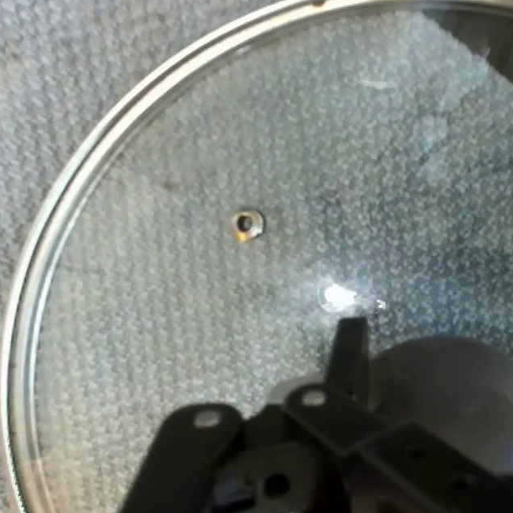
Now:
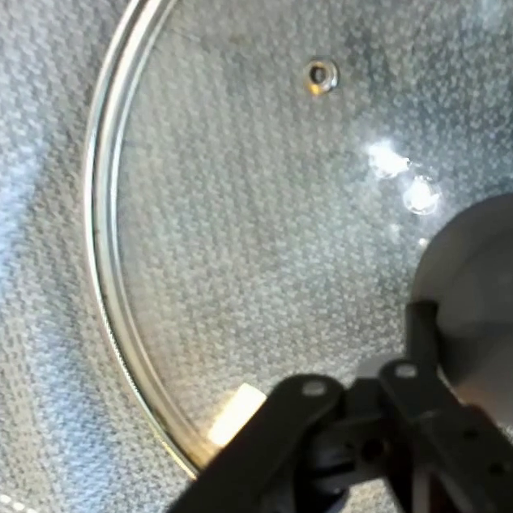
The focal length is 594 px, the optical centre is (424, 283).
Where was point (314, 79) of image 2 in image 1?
[241, 228]
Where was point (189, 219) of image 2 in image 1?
[105, 355]
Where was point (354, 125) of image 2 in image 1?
[278, 268]
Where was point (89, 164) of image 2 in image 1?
[14, 298]
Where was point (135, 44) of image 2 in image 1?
[76, 189]
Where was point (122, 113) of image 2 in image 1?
[56, 249]
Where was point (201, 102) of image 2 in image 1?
[130, 243]
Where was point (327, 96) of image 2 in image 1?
[253, 242]
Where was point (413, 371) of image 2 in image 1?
on the gripper
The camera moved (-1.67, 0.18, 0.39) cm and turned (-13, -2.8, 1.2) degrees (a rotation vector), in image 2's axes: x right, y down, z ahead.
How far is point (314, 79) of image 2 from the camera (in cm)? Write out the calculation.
Same point in image 1: (241, 228)
Lens distortion: small
Corrected for the turn = (241, 228) rotated by (13, 2.8, -1.2) degrees = (262, 92)
Shift in x = 262 - 314 = -52 px
Pixels from centre = 262 - 424 = -162 px
Depth = (focal length * move right - pixels from centre * move ahead) / shift = (594 * (-1.67) - (-162) * 0.39) / (-52) = (-991.98 - (-63.18)) / (-52) = -928.8 / (-52) = 17.9 cm
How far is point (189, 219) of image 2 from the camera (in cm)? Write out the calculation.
Same point in image 1: (105, 355)
Lens distortion: small
Corrected for the turn = (105, 355) rotated by (13, 2.8, -1.2) degrees = (142, 226)
Shift in x = 142 - 189 = -47 px
Pixels from centre = 142 - 424 = -282 px
Depth = (focal length * move right - pixels from centre * move ahead) / shift = (594 * (-1.67) - (-282) * 0.39) / (-47) = (-991.98 - (-109.98)) / (-47) = -882 / (-47) = 18.8 cm
